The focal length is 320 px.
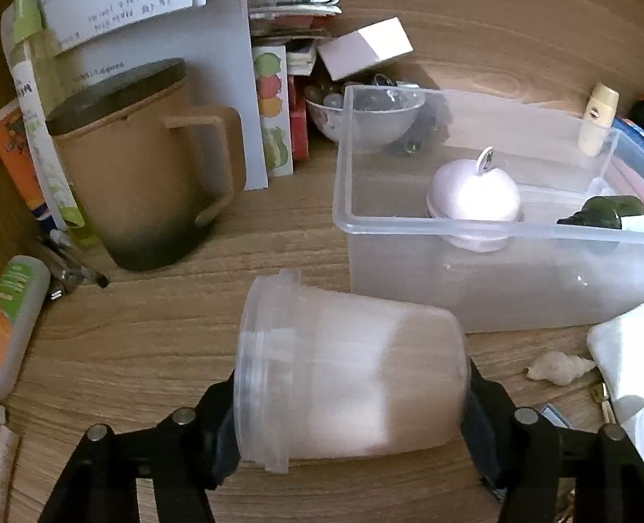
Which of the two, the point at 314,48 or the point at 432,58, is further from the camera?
the point at 432,58

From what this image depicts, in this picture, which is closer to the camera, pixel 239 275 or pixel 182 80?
pixel 182 80

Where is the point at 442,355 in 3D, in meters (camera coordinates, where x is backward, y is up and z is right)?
(-0.081, -0.026, 0.033)

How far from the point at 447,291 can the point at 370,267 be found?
0.036 meters

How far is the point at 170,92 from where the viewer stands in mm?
133

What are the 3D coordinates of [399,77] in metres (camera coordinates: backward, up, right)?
(-0.295, 0.196, 0.078)

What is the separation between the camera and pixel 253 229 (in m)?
0.213

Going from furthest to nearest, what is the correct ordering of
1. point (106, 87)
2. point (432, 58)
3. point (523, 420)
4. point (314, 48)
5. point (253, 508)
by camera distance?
point (432, 58), point (314, 48), point (106, 87), point (253, 508), point (523, 420)

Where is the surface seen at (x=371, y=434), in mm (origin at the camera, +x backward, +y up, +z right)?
(-71, -43, 11)

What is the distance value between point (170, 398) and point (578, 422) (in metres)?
0.200

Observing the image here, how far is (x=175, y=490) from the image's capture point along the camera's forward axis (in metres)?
0.049

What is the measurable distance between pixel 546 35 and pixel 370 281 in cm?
37.6

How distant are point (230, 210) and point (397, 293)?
0.152 metres

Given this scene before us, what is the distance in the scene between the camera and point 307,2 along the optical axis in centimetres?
18.9

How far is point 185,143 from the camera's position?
15.3 centimetres

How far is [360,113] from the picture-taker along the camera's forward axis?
22.0 centimetres

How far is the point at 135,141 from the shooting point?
0.429 ft

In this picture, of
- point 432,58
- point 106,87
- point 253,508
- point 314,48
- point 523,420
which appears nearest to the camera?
point 523,420

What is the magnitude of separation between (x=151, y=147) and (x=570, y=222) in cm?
25.2

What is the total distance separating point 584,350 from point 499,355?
58 millimetres

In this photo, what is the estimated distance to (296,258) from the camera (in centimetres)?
19.3

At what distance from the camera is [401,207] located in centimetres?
22.0

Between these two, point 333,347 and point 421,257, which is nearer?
point 333,347
